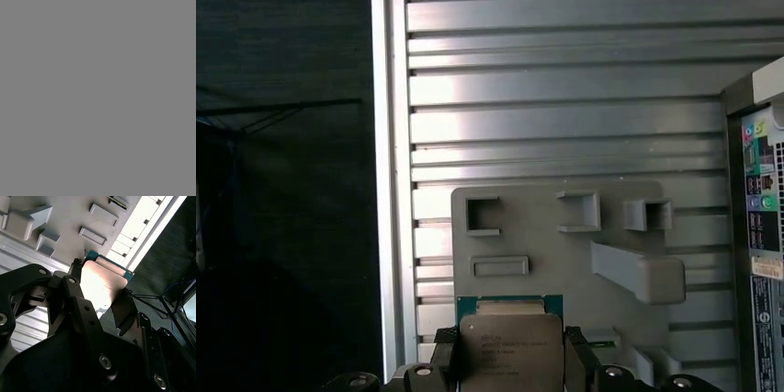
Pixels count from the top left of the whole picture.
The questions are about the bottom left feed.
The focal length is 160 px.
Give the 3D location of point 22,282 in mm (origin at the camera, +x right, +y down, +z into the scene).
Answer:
(-41, -6, 84)

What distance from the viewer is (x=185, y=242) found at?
1192 millimetres

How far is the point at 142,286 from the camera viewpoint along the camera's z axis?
1387 millimetres

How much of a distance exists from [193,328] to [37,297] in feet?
4.14

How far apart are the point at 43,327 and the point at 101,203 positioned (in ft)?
1.21

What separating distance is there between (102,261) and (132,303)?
4.2 centimetres

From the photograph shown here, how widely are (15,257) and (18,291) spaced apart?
1.091 feet

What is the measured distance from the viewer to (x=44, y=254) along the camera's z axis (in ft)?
1.04

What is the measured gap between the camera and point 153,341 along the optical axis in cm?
9.2

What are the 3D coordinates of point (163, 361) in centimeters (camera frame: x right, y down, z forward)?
(3.2, 3.3, 8.1)

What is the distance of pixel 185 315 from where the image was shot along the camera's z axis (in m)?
1.11

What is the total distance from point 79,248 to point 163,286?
1.20 meters

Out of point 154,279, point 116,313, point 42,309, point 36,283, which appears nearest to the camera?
point 36,283

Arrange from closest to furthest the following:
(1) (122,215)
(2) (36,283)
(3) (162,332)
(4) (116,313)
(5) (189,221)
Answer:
(2) (36,283), (3) (162,332), (4) (116,313), (1) (122,215), (5) (189,221)

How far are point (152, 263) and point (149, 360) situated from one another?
4.238 ft

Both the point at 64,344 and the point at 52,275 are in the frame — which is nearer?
the point at 64,344

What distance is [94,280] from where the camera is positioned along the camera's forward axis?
142 mm

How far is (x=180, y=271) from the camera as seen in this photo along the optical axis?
1.31 meters

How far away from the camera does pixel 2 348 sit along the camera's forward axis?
0.199 feet

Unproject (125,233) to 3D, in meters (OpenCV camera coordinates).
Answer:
(0.059, -0.128, 0.343)

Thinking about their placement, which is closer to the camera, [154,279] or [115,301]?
[115,301]

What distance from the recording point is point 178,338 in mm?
1716

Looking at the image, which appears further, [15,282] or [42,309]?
[42,309]
